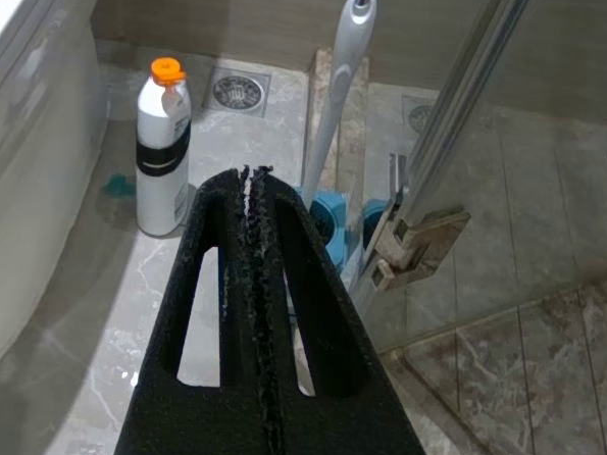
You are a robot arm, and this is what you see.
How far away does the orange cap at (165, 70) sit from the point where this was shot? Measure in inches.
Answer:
26.2 in.
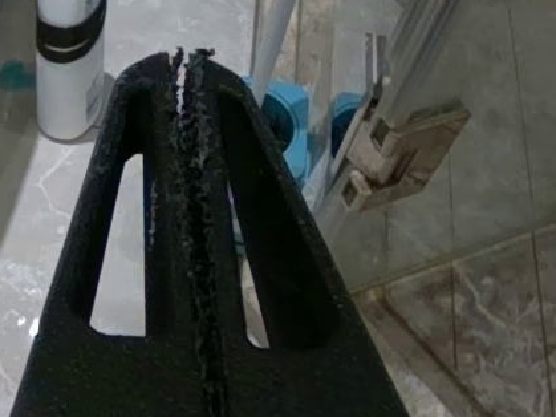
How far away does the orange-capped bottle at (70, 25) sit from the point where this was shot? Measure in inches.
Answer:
27.7 in.
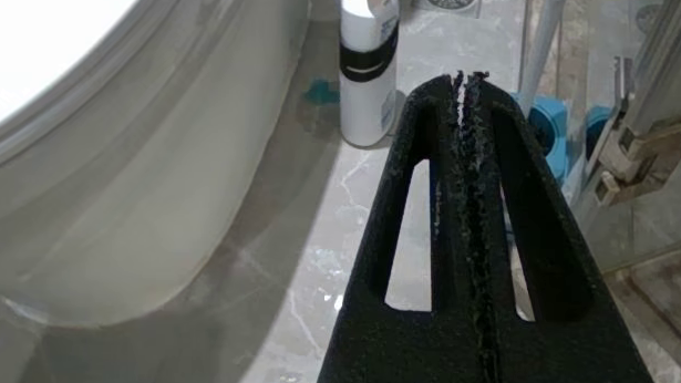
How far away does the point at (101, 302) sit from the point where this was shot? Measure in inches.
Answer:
27.4 in.
